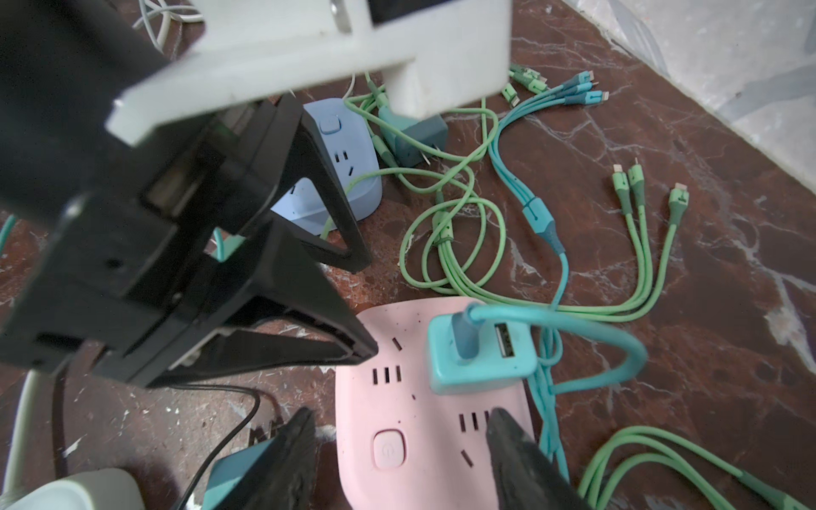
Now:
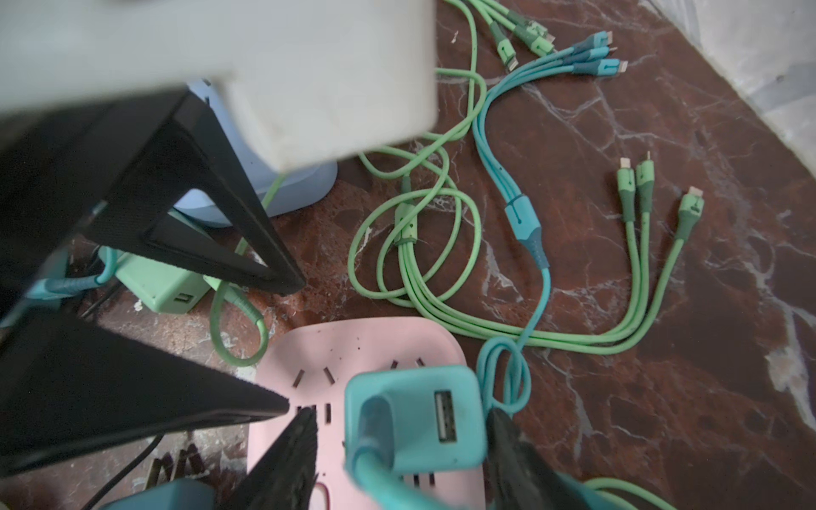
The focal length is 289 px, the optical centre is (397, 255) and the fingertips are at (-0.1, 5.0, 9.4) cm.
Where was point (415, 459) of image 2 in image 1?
[484, 368]
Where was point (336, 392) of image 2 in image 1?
[404, 355]
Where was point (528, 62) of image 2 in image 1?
[527, 99]
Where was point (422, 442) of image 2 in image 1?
[489, 358]
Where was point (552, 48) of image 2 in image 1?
[545, 87]
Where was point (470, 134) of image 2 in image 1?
[487, 156]
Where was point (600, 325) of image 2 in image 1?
[615, 299]
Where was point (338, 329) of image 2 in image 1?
[401, 305]
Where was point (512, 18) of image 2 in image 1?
[511, 67]
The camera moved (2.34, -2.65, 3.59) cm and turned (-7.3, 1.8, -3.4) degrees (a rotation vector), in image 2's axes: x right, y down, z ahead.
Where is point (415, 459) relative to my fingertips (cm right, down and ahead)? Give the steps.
Match in image 1: (484, 368)
Lens distortion: small
Corrected for the turn = (484, 368) rotated by (7.3, -1.8, 3.4) degrees = (465, 331)
Disparity in y = 331 - 459 = -128 px
Pixels from centre = 331 - 255 = 76 px
Depth = (focal length · move down - pixels from centre · move ahead) / disparity = (289 · (-2.65) - 76 · 3.59) / (-128) = (-765.85 - 272.84) / (-128) = -1038.69 / (-128) = 8.1 cm
Right of the camera ≈ 0.5 cm
Down from the camera ≈ 5.4 cm
From the fingertips = (right, down, depth) - fingertips = (0.5, 5.4, 8.1) - (-0.1, 5.0, 9.4) = (0.6, 0.4, -1.3) cm
If I closed now, would that point be between the fingertips? yes
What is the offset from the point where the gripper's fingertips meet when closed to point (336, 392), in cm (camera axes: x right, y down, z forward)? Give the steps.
Match in image 1: (404, 355)
Lens distortion: small
Corrected for the turn = (404, 355) rotated by (7.3, -1.8, 3.4) degrees = (390, 315)
Disparity in y = 315 - 392 = -77 px
Pixels from centre = 315 - 255 = 60 px
Depth = (focal length · move down - pixels from centre · move ahead) / disparity = (289 · (-2.65) - 60 · 3.59) / (-77) = (-765.85 - 215.4) / (-77) = -981.25 / (-77) = 12.7 cm
Right of the camera ≈ -2.7 cm
Down from the camera ≈ 5.6 cm
From the fingertips = (right, down, depth) - fingertips = (-2.7, 5.6, 12.7) - (-0.1, 5.0, 9.4) = (-2.6, 0.6, 3.3) cm
If I closed now, would that point be between the fingertips? no
